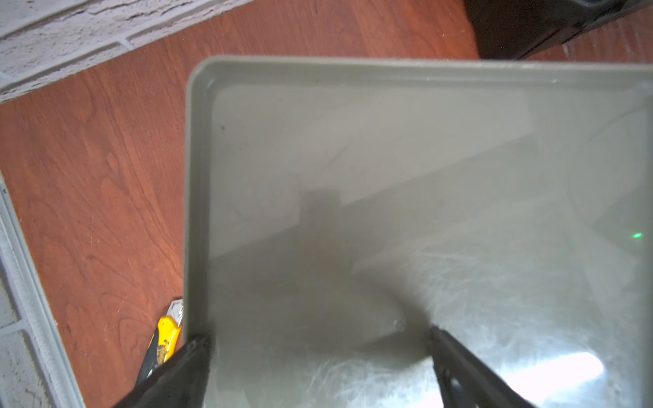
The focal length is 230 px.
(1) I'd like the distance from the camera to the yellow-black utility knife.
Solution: 29.5 cm from the camera.
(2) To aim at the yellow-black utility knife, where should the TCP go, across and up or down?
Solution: 20.8 cm to the left and 19.7 cm down in the gripper's own frame.
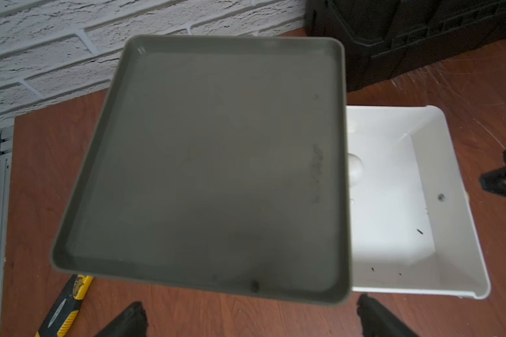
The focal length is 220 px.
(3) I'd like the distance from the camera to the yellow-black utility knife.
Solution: 32.3 cm from the camera.
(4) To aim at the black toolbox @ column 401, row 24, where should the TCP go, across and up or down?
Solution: 20.4 cm to the right and 13.2 cm up in the gripper's own frame.
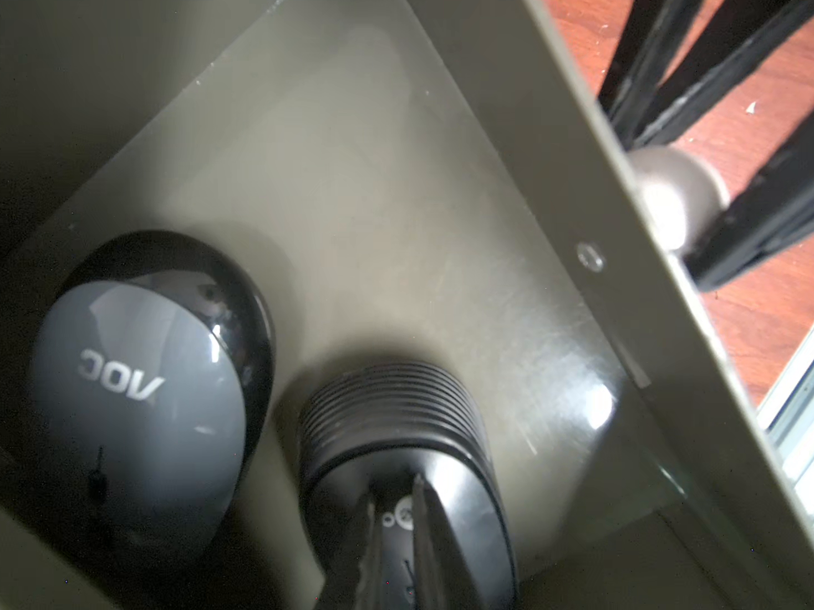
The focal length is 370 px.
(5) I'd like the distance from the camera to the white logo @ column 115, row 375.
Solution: 9.2 cm from the camera.
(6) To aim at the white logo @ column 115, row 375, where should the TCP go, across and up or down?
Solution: 7.1 cm to the left and 2.9 cm up in the gripper's own frame.
